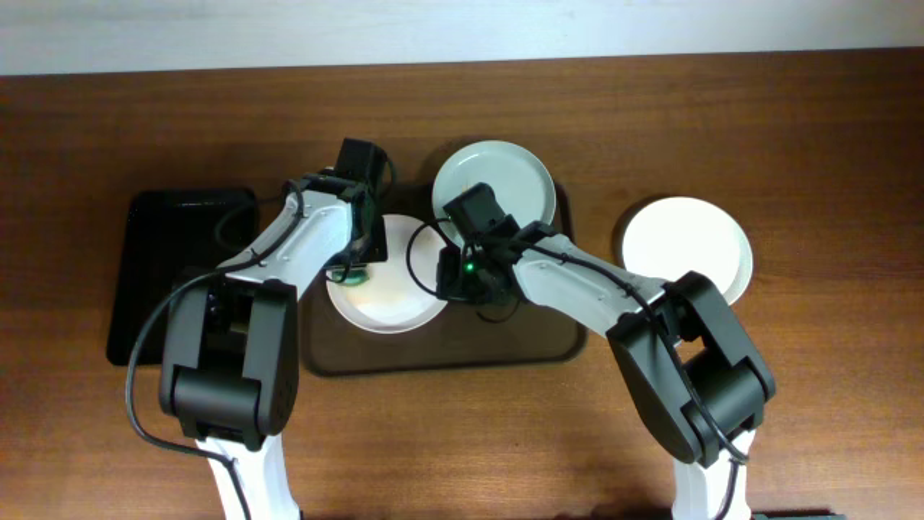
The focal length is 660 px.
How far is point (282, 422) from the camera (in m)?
0.536
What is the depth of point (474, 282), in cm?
82.3
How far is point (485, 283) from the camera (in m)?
0.806
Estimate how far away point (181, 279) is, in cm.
50.8
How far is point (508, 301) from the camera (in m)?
0.875
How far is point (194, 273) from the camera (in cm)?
51.6
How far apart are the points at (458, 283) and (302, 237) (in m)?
0.297
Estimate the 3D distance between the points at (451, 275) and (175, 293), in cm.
40.0
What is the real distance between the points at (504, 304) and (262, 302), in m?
0.426
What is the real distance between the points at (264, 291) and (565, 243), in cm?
29.8
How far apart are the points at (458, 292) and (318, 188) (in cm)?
24.9
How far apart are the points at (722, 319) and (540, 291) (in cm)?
19.3
